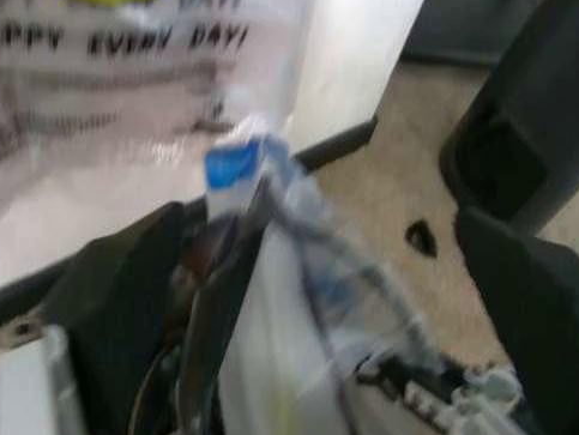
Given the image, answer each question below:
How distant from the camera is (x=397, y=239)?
0.714 m

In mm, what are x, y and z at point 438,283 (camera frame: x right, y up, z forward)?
(265, -87, 692)

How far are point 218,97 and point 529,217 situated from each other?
0.644m

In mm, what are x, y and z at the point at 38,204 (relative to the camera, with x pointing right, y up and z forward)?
(-261, 10, 403)

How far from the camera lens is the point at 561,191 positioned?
2.298ft

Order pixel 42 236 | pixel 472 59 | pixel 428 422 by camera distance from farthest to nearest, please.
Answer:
pixel 472 59 > pixel 42 236 > pixel 428 422

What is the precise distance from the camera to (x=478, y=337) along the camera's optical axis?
66.2 centimetres

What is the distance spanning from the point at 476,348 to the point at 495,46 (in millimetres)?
664

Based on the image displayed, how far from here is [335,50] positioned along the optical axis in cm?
55.7

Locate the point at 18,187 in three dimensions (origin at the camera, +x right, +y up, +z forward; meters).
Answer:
(-0.240, 0.020, 0.342)

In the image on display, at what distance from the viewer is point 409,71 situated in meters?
0.976

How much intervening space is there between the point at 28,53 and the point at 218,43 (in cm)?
14.6

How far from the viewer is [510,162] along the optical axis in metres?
0.712

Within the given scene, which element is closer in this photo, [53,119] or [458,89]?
[53,119]

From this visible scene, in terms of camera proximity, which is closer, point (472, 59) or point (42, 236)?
point (42, 236)

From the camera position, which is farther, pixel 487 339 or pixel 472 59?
pixel 472 59

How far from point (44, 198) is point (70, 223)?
0.048 meters

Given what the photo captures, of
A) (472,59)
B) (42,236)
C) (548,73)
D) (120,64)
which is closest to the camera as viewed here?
(120,64)

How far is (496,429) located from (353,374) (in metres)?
0.081

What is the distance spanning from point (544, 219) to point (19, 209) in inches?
33.54

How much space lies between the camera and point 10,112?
30.6 cm

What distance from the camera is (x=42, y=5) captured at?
27.1cm

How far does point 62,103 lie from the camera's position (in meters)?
0.319
